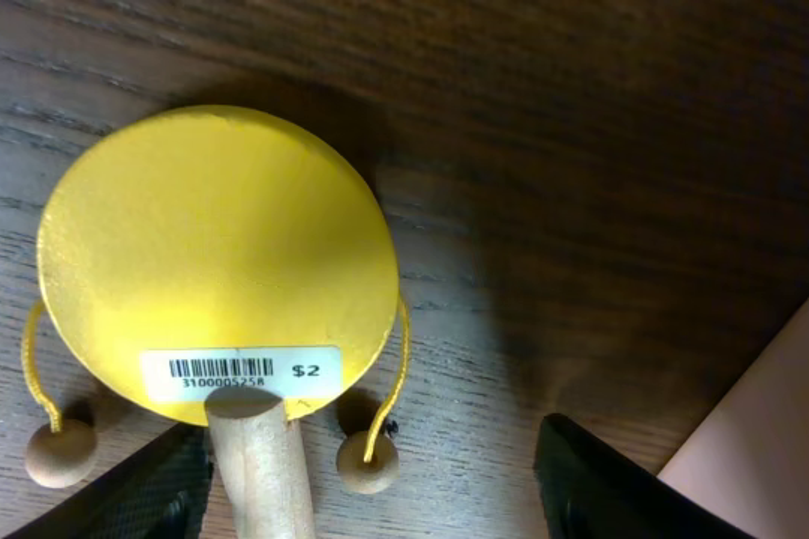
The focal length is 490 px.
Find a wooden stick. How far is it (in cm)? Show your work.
Pixel: (258, 440)
Endpoints: (221, 471), (302, 457)
Apparent size = √((302 − 221)² + (471 − 457)²) = 82 px
Real size ≈ 1.3 cm
Depth = focal length × real size / apparent size = 490 × 1.3 / 82 = 7.8 cm
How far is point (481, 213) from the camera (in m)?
0.076
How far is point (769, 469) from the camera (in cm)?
8.9
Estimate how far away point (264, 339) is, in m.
0.070
